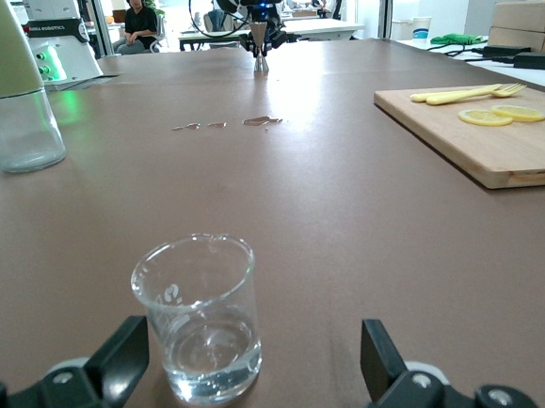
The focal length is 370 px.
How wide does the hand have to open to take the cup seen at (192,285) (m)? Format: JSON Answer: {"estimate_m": 0.046}
